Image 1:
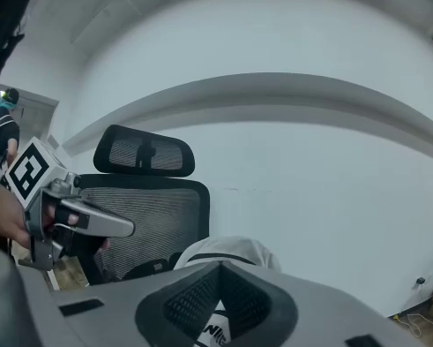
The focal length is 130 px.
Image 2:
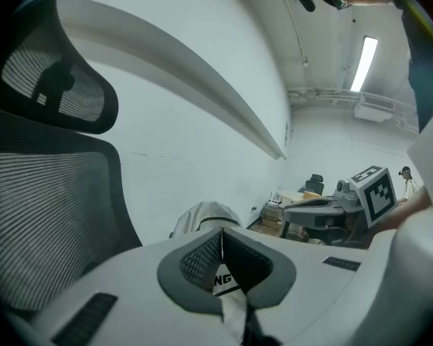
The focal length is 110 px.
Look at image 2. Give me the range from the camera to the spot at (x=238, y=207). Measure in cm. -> Roughly 116.2 centimetres.
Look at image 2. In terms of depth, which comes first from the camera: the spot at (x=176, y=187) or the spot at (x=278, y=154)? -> The spot at (x=176, y=187).
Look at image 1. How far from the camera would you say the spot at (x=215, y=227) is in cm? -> Roughly 61.2 centimetres.
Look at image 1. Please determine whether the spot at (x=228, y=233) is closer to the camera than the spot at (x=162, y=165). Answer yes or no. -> No.
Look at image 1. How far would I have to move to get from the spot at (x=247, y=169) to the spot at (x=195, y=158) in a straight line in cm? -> Roughly 27.3 centimetres.
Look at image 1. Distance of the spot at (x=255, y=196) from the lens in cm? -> Roughly 56.7 centimetres.
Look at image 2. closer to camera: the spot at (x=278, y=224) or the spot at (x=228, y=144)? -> The spot at (x=228, y=144).
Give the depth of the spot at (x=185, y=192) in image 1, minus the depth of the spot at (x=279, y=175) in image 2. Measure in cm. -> -197.3 centimetres.
